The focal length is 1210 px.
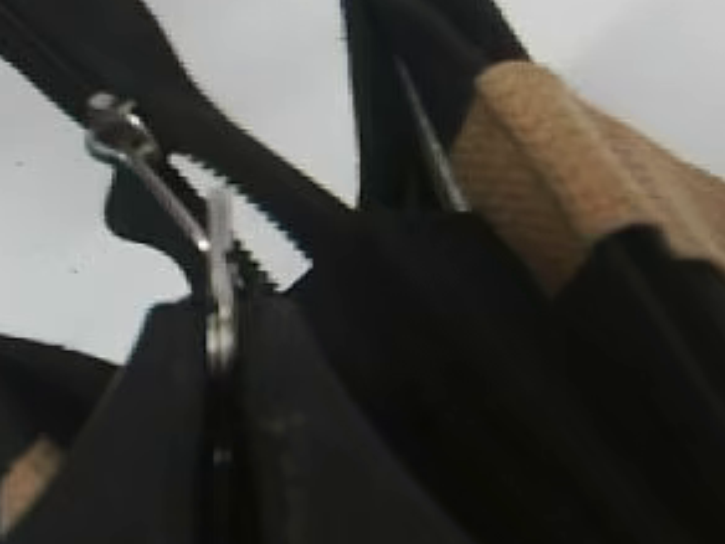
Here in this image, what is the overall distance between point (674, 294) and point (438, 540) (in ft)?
0.244

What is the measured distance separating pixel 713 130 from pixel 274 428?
269mm

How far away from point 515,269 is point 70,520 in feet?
0.304

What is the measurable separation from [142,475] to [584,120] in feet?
0.287

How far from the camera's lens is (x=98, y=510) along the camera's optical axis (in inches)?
3.25

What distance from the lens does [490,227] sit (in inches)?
6.57

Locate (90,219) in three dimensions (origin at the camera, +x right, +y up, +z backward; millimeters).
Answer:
(-79, 15, -352)

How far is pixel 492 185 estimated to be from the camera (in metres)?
0.165

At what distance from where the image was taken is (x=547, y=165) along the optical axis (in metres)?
0.153

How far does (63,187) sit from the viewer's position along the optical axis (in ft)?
1.167

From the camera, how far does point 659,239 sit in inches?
5.87

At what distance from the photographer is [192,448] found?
0.091 meters

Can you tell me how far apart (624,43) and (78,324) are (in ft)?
0.569

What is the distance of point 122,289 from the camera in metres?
0.345

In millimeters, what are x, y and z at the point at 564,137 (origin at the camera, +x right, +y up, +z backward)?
(25, 16, -151)

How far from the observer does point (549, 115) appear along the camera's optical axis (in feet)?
0.500

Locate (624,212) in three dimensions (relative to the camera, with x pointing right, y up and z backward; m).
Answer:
(0.031, 0.007, -0.149)

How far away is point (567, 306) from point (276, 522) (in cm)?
8.3
